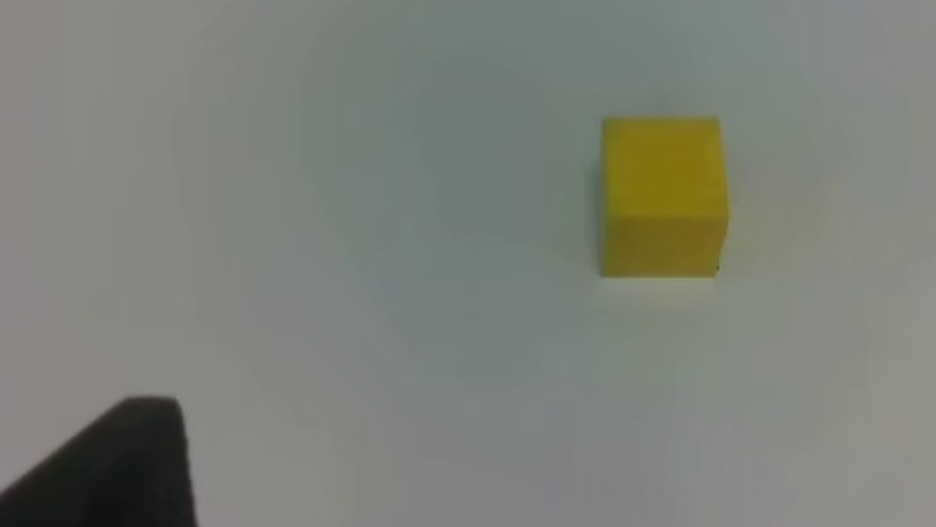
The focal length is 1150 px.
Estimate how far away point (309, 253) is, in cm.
39.6
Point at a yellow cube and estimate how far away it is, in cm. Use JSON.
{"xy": [663, 191], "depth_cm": 36.3}
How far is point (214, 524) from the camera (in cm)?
34.3
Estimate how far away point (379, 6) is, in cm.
46.1
